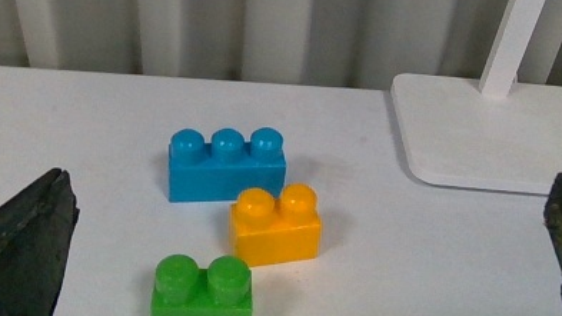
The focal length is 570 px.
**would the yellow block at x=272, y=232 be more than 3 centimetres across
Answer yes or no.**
yes

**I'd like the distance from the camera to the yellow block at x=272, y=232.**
41.4 centimetres

